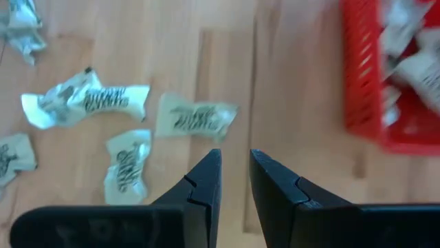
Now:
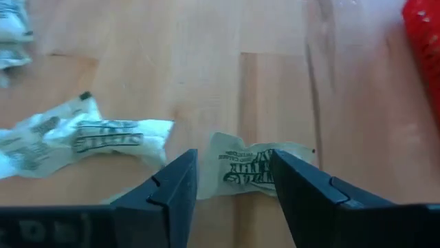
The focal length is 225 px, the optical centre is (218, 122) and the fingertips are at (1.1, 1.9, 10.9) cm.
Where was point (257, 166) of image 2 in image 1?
[197, 117]
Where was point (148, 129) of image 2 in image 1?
[132, 94]
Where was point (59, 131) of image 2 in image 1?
[75, 97]
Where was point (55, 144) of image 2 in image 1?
[74, 106]
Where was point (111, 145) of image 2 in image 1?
[109, 106]
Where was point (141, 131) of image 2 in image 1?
[128, 96]
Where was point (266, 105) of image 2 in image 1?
[216, 74]
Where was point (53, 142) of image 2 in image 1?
[73, 104]
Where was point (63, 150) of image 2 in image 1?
[80, 110]
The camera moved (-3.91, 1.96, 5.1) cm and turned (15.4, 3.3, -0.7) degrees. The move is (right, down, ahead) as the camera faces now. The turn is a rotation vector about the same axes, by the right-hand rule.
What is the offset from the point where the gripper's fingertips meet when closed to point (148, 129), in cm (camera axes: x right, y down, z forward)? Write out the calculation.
In image 1: (132, 94)
Lens distortion: small
With the camera's turn undone = (132, 94) rotated by (-15.4, -3.3, 0.7) degrees = (117, 154)
Shift in x = 117 − 148 = -31 px
Pixels from centre = 117 − 218 = -101 px
Depth = (focal length × move right − pixels from centre × move ahead) / shift = (225 × (-3.91) − (-101) × 5.1) / (-31) = (-879.75 − (-515.1)) / (-31) = -364.65 / (-31) = 11.8 cm
Right of the camera = (x − centre x) × depth / focal length = (148 − 218) × 11.8 / 225 = -3.7 cm
Down from the camera = (y − centre y) × depth / focal length = (129 − 122) × 11.8 / 225 = 0.4 cm
Offset = (right, down, depth) − fingertips = (-3.7, 0.4, 11.8) − (1.1, 1.9, 10.9) = (-4.8, -1.5, 0.9) cm
Between the fingers? maybe
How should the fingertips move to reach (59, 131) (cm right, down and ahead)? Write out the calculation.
In image 1: (75, 97)
Lens distortion: small
With the camera's turn undone = (75, 97) rotated by (-15.4, -3.3, 0.7) degrees = (55, 156)
Shift in y = 156 − 131 = 25 px
Pixels from centre = 156 − 122 = 34 px
Depth = (focal length × move down − pixels from centre × move ahead) / shift = (225 × 1.96 − 34 × 5.1) / 25 = (441 − 173.4) / 25 = 267.6 / 25 = 10.7 cm
Right of the camera = (x − centre x) × depth / focal length = (59 − 218) × 10.7 / 225 = -7.6 cm
Down from the camera = (y − centre y) × depth / focal length = (131 − 122) × 10.7 / 225 = 0.4 cm
Offset = (right, down, depth) − fingertips = (-7.6, 0.4, 10.7) − (1.1, 1.9, 10.9) = (-8.7, -1.5, -0.2) cm
Between the fingers? no
